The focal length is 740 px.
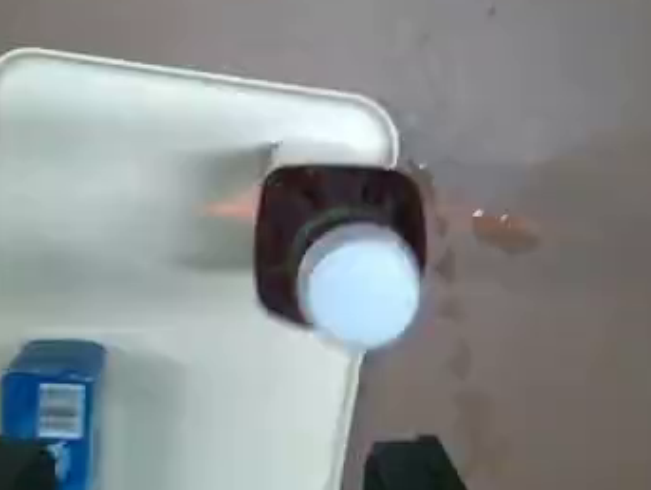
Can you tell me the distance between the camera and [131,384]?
1.619 feet

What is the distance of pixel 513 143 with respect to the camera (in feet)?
1.603

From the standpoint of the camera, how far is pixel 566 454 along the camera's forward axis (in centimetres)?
53.5

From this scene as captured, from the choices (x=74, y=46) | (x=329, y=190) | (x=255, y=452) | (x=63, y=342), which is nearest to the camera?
(x=329, y=190)

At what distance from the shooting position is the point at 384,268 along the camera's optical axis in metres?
0.239

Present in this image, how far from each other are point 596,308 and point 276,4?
295 millimetres

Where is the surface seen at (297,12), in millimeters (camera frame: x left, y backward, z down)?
(19, -460, -147)

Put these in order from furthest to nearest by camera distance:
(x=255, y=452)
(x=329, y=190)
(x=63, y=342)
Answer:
(x=255, y=452), (x=63, y=342), (x=329, y=190)

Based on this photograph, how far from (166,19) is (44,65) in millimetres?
82

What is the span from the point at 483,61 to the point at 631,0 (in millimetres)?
100

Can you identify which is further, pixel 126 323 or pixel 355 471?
pixel 355 471

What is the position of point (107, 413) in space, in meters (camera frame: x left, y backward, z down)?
(0.150, -0.496, 0.115)

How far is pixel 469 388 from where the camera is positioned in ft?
1.702

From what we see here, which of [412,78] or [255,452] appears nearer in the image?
[412,78]

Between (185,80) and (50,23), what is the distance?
0.303ft

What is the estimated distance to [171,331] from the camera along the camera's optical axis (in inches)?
19.26

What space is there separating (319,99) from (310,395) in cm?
20.0

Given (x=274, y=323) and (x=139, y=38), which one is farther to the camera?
(x=274, y=323)

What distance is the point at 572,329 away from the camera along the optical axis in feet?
1.696

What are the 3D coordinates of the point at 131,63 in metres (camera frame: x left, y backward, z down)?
(0.123, -0.452, -0.115)

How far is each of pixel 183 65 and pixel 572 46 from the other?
0.816 ft

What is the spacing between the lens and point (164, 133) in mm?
464

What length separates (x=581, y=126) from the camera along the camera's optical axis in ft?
1.609
